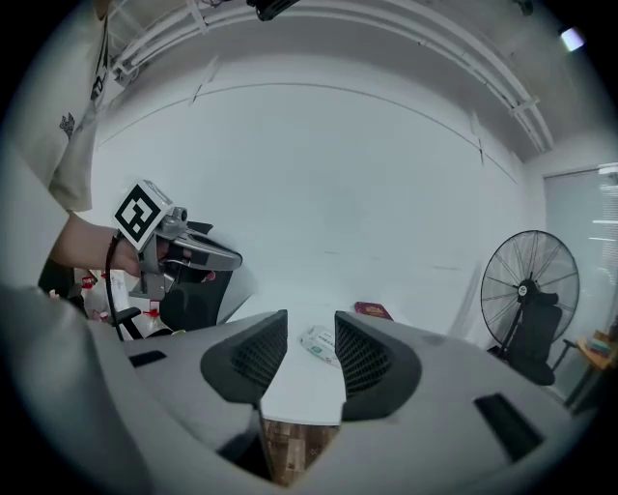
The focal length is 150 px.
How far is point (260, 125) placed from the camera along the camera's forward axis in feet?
2.33

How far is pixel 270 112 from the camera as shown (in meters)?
0.70

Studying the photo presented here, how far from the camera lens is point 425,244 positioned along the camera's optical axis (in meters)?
0.77

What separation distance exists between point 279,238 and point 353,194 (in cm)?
46.5

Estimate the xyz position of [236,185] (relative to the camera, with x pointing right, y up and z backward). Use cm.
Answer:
(-42.3, 33.3, -74.5)

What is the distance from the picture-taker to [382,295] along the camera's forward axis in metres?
0.80

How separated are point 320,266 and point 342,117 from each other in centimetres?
89.4

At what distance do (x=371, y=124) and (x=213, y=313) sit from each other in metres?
1.39

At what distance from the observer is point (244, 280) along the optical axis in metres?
0.80

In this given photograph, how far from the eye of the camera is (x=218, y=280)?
2.047 feet

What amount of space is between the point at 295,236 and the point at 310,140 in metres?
0.55

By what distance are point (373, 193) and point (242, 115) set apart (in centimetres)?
94.7

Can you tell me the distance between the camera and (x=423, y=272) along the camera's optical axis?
785 mm

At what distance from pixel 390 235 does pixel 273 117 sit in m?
0.98

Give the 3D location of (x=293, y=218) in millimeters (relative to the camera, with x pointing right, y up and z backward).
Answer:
(-92, 137, -761)

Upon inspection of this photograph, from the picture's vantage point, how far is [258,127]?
71.0 centimetres

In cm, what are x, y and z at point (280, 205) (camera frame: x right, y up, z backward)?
(-16.0, 20.5, -75.6)

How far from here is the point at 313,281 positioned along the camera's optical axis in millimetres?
794
